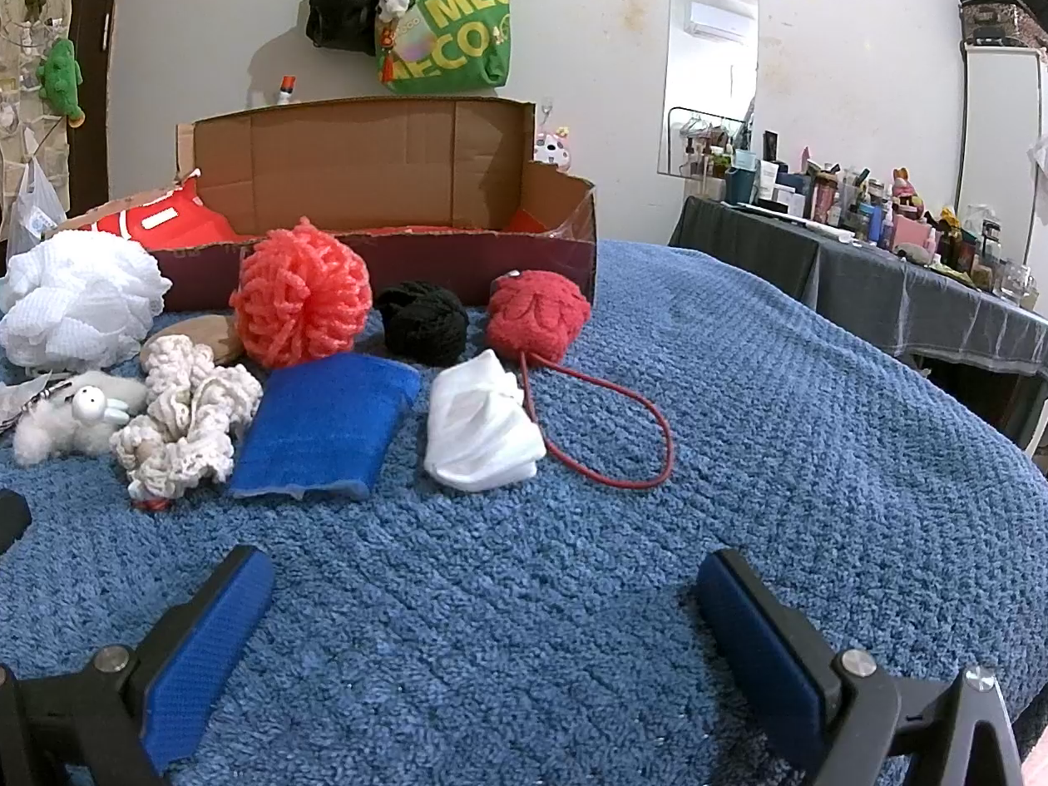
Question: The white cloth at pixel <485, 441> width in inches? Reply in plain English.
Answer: A grasp on the white cloth at pixel <485, 441> requires a jaw opening of about 1.1 inches.

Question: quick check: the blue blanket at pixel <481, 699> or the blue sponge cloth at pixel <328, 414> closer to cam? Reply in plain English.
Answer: Between the blue blanket and the blue sponge cloth at pixel <328, 414>, the one that comes first in depth is the blue blanket.

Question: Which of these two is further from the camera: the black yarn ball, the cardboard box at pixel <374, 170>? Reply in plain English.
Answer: Between the black yarn ball and the cardboard box at pixel <374, 170>, the greater distance from the camera belongs to the cardboard box.

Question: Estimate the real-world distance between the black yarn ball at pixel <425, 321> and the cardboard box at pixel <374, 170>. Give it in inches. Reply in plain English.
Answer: The Euclidean distance from the black yarn ball at pixel <425, 321> to the cardboard box at pixel <374, 170> measures 13.3 inches.

